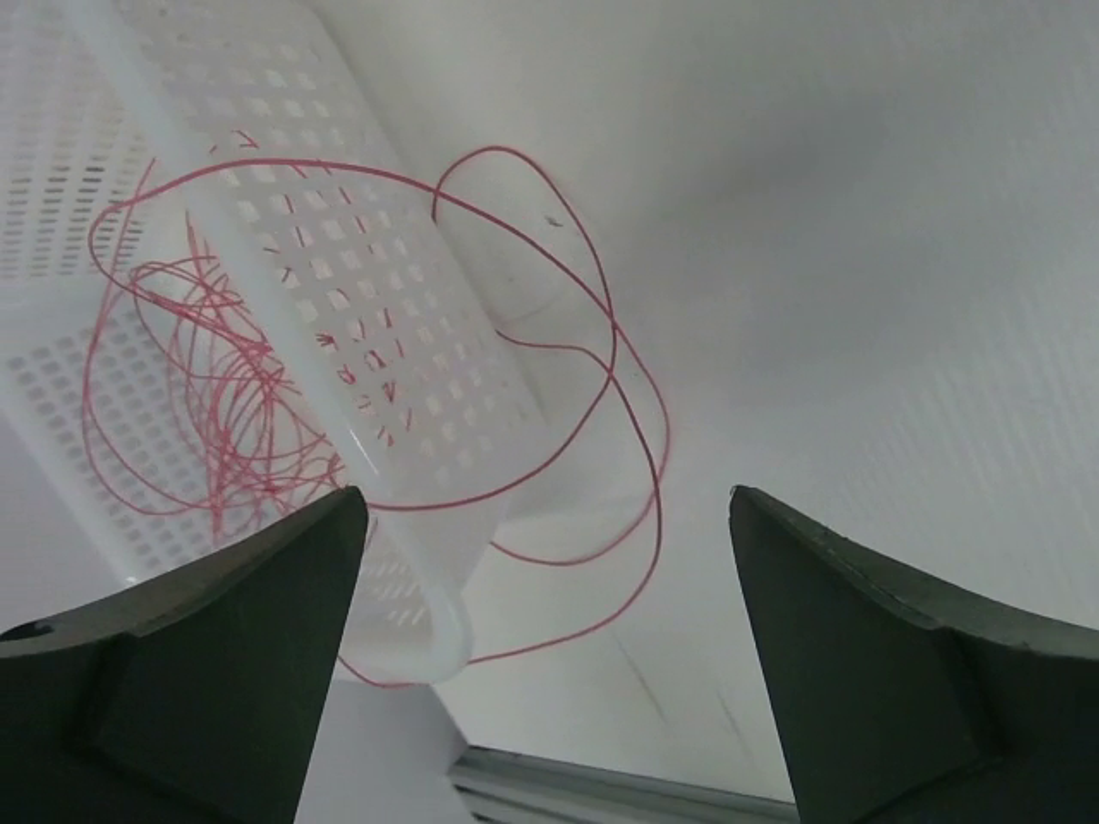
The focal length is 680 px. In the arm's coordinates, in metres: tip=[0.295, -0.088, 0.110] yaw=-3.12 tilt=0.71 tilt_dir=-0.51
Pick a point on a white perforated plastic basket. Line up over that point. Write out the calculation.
White perforated plastic basket: at (169, 52)
Where the gripper would land: (729, 346)
Offset right in the image: about -0.119 m
Offset up in the image: about 0.086 m
Image right, in the arm's axes = (cos(yaw), sin(yaw)) = (cos(-3.12), sin(-3.12)) = (-1.000, -0.022)
Image up, in the arm's axes = (-sin(yaw), cos(yaw)) = (0.022, -1.000)
Move = offset right * image right + offset up * image up = -0.119 * (-1.000, -0.022) + 0.086 * (0.022, -1.000) = (0.121, -0.083) m
Goal = tip + move = (0.295, -0.088) + (0.121, -0.083) = (0.416, -0.171) m
Length of the move = sqrt(0.121^2 + (-0.083)^2) = 0.147 m
Lined up before the move (within 0.02 m)? 0.147 >= 0.02, so no
